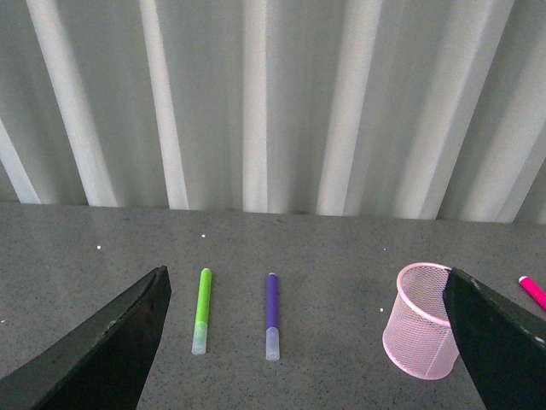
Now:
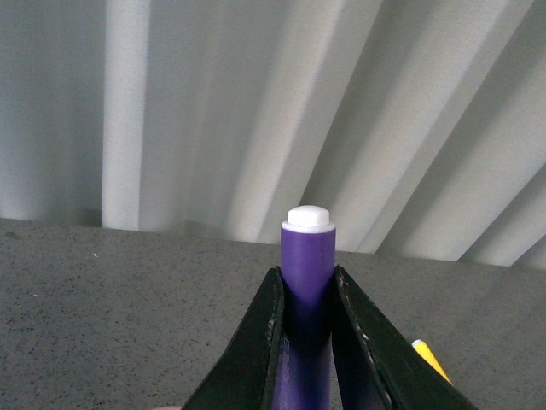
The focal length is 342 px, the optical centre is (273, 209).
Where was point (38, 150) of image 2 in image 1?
[291, 171]
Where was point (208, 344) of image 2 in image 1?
hidden
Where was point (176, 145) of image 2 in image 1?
[368, 157]
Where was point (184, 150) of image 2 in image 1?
[371, 160]
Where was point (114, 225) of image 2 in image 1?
[328, 213]
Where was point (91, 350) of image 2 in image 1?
[348, 270]
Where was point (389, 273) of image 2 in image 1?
[527, 234]
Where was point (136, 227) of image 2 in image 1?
[341, 213]
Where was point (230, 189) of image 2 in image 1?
[398, 183]
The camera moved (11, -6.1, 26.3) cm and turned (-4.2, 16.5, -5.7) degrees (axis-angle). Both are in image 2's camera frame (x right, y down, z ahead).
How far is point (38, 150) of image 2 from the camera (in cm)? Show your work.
Match in image 1: (291, 171)
Lens distortion: small
Corrected for the turn = (291, 171) rotated by (4.2, -16.5, 5.7) degrees = (196, 141)
Shift in x = 196 − 38 = 158 px
Pixels from centre = 196 − 273 = -77 px
Depth = (focal length × move right − pixels from centre × move ahead) ÷ shift = (342 × 11 − (-77) × 26.3) ÷ 158 = (3762 − (-2025.1)) ÷ 158 = 5787.1 ÷ 158 = 36.6 cm
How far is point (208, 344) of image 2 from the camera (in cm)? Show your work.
Match in image 1: hidden, so can't triangulate
Depth by eye ≈ 32.8 cm
